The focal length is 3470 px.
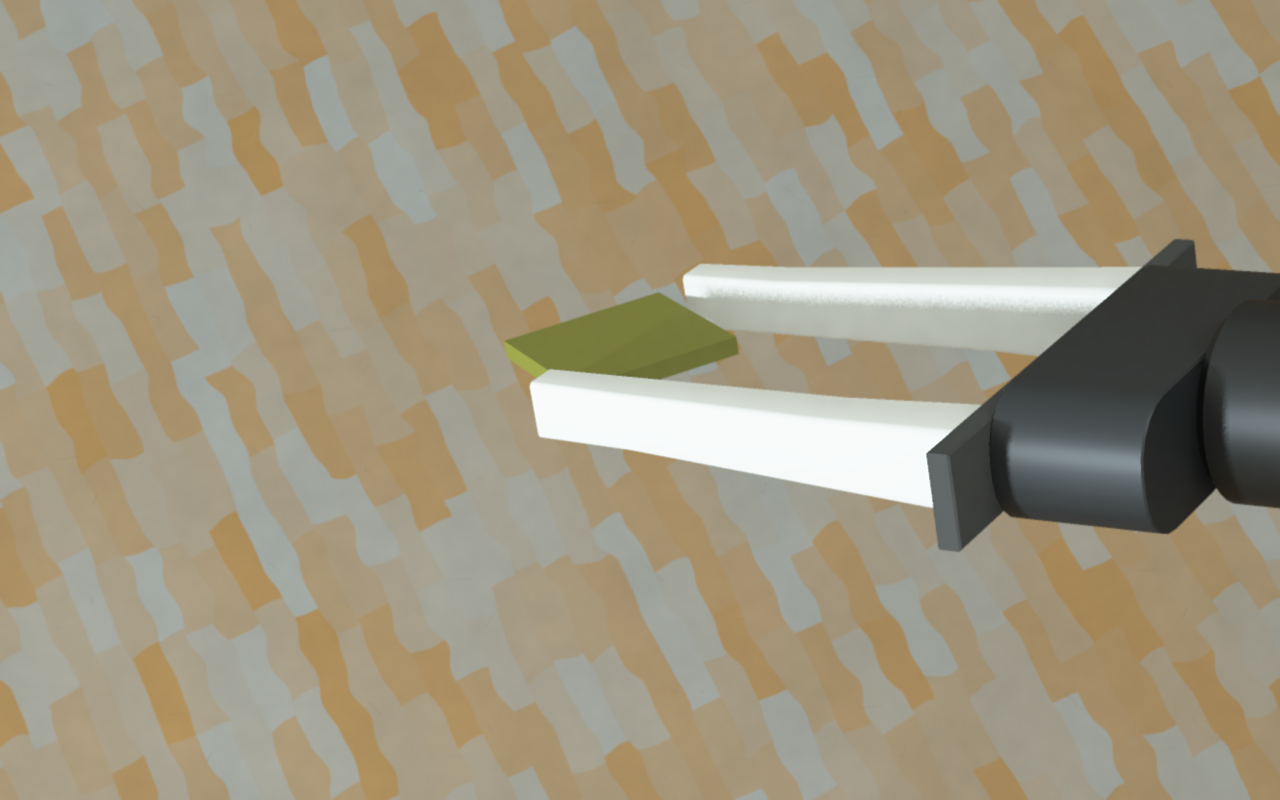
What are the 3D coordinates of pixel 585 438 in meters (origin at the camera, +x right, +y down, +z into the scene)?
(-0.013, 0.009, 0.850)

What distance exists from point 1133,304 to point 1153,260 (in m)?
0.041

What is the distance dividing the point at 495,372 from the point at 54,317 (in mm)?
270

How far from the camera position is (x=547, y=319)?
2034mm

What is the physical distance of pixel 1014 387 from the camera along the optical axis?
78.1cm

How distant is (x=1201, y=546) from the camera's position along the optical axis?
76.46 inches

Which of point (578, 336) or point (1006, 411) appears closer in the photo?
point (1006, 411)

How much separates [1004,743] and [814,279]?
41.61 inches

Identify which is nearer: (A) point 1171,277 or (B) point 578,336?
(A) point 1171,277

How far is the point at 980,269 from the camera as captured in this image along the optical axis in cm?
87.5

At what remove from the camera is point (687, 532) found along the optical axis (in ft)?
6.485

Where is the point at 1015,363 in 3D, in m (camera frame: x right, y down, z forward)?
(0.216, -0.021, 1.994)

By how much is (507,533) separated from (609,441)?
114.6 cm

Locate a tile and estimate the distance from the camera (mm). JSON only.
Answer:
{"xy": [626, 342], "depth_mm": 885}

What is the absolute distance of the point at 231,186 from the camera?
208.7 cm

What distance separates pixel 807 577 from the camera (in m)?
1.959

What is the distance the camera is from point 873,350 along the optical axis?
2.006 meters

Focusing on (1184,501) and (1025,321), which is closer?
(1184,501)
